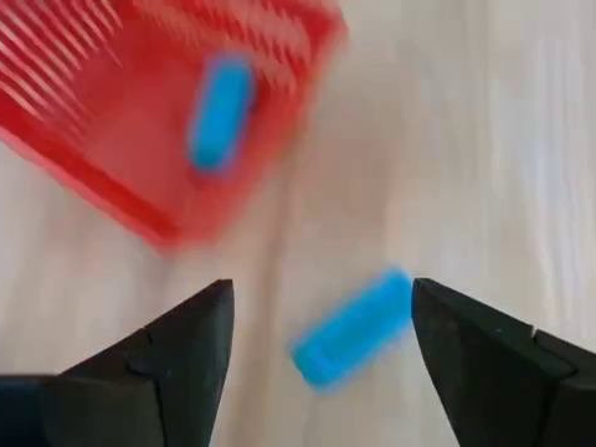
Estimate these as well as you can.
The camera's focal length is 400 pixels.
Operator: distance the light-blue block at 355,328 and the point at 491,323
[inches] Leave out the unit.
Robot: 3.6
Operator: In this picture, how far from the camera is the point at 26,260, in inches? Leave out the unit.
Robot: 7.7
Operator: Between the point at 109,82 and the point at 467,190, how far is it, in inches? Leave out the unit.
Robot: 7.9
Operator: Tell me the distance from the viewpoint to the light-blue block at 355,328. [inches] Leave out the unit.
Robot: 6.6
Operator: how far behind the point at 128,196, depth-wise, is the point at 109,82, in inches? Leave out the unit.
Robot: 1.2
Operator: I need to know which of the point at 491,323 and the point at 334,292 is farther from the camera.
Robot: point at 334,292
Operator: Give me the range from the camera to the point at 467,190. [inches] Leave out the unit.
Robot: 7.8
